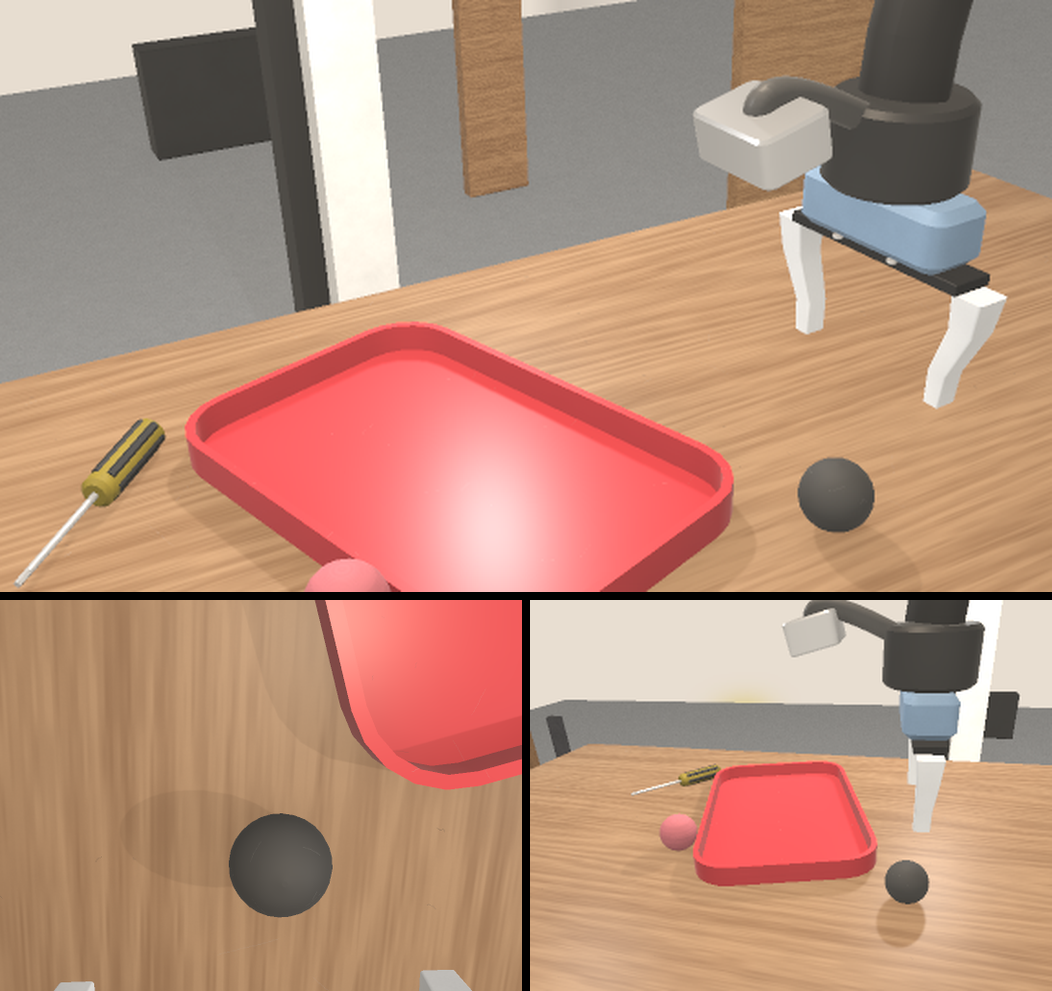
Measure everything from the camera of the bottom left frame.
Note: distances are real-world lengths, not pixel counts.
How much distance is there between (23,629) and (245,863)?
4.77 inches

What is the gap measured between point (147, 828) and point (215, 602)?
9.3cm

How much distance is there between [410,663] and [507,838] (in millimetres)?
87

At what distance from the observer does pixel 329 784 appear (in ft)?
0.765

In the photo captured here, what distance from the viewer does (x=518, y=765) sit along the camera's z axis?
212mm

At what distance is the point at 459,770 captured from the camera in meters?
0.216

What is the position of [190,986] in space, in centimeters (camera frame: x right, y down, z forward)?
(-3.1, 8.5, 25.1)

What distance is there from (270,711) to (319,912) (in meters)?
0.089

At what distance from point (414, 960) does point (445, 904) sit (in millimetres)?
30

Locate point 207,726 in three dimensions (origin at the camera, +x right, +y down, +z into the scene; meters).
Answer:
(-0.021, -0.027, 0.226)

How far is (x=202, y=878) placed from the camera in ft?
0.787

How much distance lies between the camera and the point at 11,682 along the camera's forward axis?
0.219 metres

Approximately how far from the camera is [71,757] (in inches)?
8.90

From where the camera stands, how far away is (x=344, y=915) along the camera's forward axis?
24.7 cm

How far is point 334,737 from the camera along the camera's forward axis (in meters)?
0.229

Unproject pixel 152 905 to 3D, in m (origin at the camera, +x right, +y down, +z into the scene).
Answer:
(-0.046, 0.047, 0.242)

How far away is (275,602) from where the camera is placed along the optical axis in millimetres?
216

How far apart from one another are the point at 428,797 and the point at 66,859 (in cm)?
15.3
